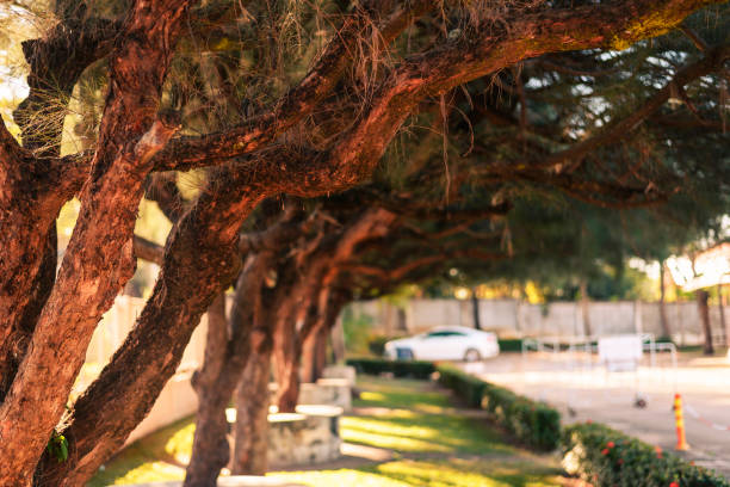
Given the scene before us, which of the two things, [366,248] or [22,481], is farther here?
[366,248]

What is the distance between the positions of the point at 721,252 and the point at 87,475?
323 inches

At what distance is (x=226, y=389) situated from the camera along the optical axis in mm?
7582

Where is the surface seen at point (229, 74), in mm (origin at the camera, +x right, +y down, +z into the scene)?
(-955, -1191, 5293)

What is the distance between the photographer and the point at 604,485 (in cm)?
827

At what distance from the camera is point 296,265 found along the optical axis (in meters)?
9.48

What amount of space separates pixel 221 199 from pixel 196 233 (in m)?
0.29

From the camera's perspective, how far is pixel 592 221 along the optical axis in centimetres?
1388

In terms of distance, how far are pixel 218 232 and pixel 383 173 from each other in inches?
104

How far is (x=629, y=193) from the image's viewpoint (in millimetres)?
6824

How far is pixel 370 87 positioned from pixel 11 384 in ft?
7.98

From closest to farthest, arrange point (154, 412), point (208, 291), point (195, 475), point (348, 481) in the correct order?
1. point (208, 291)
2. point (195, 475)
3. point (348, 481)
4. point (154, 412)

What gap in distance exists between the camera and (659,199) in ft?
21.6

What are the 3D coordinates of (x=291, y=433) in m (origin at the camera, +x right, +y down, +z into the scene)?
(-1.09, 2.82, 11.13)

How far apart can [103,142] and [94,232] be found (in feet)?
1.52

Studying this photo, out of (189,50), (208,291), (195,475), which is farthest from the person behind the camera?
(195,475)

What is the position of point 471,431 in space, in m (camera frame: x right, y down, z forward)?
(2.10, 3.70, 14.78)

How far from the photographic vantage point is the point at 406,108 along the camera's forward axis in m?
3.61

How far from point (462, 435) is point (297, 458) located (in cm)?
434

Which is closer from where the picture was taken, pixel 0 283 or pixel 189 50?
pixel 0 283

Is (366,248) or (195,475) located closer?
(195,475)

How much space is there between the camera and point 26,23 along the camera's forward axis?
16.4ft

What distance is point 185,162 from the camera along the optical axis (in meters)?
3.69
